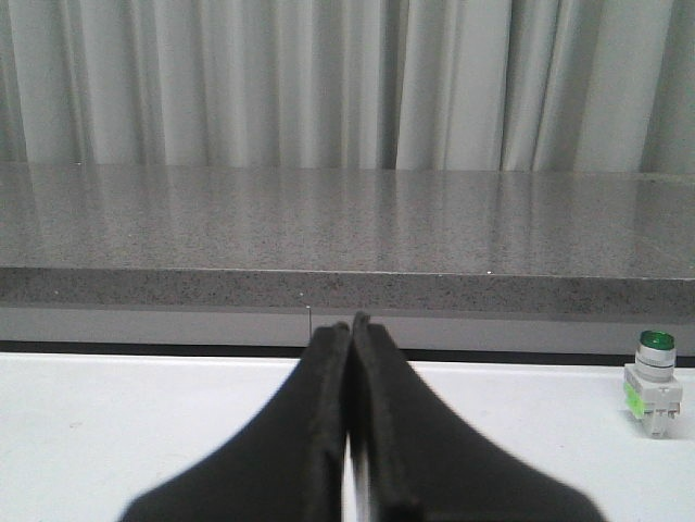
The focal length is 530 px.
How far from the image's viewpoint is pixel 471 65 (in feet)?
3.43

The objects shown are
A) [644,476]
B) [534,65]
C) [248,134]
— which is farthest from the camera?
[248,134]

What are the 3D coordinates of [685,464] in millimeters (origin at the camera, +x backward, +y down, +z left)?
(-399, 170, -252)

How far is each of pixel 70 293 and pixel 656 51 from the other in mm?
1094

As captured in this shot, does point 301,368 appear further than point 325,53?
No

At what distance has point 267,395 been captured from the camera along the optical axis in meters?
0.49

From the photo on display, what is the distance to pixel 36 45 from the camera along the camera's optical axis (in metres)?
1.08

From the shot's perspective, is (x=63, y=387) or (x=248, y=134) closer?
(x=63, y=387)

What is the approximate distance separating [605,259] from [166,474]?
1.495ft

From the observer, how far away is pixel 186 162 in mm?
1158

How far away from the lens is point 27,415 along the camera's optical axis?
0.46m

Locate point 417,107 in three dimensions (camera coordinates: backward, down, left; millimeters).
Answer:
(-1084, -264, -141)

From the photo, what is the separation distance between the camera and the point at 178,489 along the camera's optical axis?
62 millimetres

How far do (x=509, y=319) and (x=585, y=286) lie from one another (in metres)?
0.08

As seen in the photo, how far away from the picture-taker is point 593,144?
112.2 cm

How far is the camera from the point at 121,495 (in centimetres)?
37.3

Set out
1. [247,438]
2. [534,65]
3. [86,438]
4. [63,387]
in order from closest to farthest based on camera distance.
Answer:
[247,438], [86,438], [63,387], [534,65]

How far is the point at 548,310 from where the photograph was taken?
518mm

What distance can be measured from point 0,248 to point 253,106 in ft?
2.03

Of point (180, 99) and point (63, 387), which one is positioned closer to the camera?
point (63, 387)

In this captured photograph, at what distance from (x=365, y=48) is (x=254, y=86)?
0.780 ft

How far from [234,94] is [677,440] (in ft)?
3.11

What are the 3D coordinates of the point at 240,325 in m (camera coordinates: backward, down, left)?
(-0.550, 0.091, 0.111)
